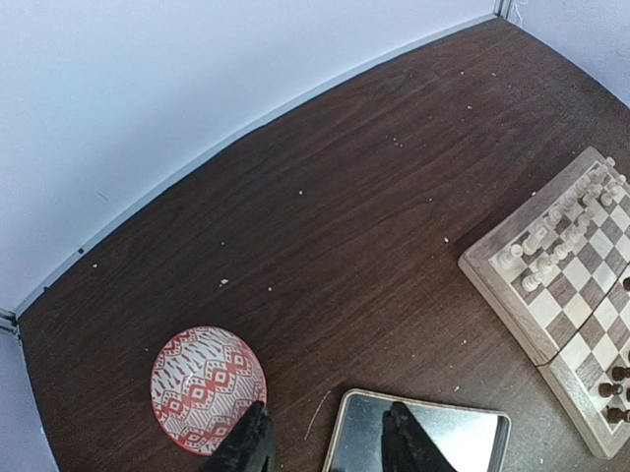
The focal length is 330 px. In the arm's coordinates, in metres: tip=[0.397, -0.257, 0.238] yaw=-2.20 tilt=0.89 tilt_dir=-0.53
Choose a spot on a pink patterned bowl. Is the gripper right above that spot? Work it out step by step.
Pink patterned bowl: pixel (207, 378)
Where the gripper would land: (353, 404)
Offset right in the picture ≈ -0.147 m
Offset up in the picture ≈ 0.020 m
Picture right, in the arm's axes = (cos(yaw), sin(yaw)) = (cos(-2.20), sin(-2.20)) = (-0.589, -0.808)
Picture up, in the arm's axes = (-sin(yaw), cos(yaw)) = (0.808, -0.589)
Move = offset right · picture right + offset up · picture up = -0.147 · (-0.589, -0.808) + 0.020 · (0.808, -0.589) = (0.103, 0.107) m
Target = tip + move = (0.397, -0.257) + (0.103, 0.107) = (0.500, -0.150) m
Distance to move = √(0.103² + 0.107²) = 0.149 m
Lined up (within 0.02 m)? 0.149 ≥ 0.02, so no
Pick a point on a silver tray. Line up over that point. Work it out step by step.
Silver tray: pixel (471, 437)
Where the gripper would land: (353, 404)
Offset right in the picture ≈ 0.116 m
Offset up in the picture ≈ -0.042 m
Picture right, in the arm's axes = (cos(yaw), sin(yaw)) = (cos(-2.20), sin(-2.20)) = (-0.589, -0.808)
Picture up, in the arm's axes = (-sin(yaw), cos(yaw)) = (0.808, -0.589)
Move = offset right · picture right + offset up · picture up = 0.116 · (-0.589, -0.808) + (-0.042) · (0.808, -0.589) = (-0.102, -0.069) m
Target = tip + move = (0.397, -0.257) + (-0.102, -0.069) = (0.295, -0.326) m
Distance to move = √((-0.102)² + (-0.069)²) = 0.123 m
Already lined up (within 0.02 m)? 0.123 ≥ 0.02, so no
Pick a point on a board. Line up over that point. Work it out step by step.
Board: pixel (569, 324)
Where the gripper would land: (353, 404)
Offset right in the picture ≈ 0.228 m
Offset up in the picture ≈ 0.056 m
Picture right, in the arm's axes = (cos(yaw), sin(yaw)) = (cos(-2.20), sin(-2.20)) = (-0.589, -0.808)
Picture up, in the arm's axes = (-sin(yaw), cos(yaw)) = (0.808, -0.589)
Move = offset right · picture right + offset up · picture up = 0.228 · (-0.589, -0.808) + 0.056 · (0.808, -0.589) = (-0.089, -0.217) m
Target = tip + move = (0.397, -0.257) + (-0.089, -0.217) = (0.308, -0.474) m
Distance to move = √((-0.089)² + (-0.217)²) = 0.235 m
Already lined up (within 0.02 m)? 0.235 ≥ 0.02, so no
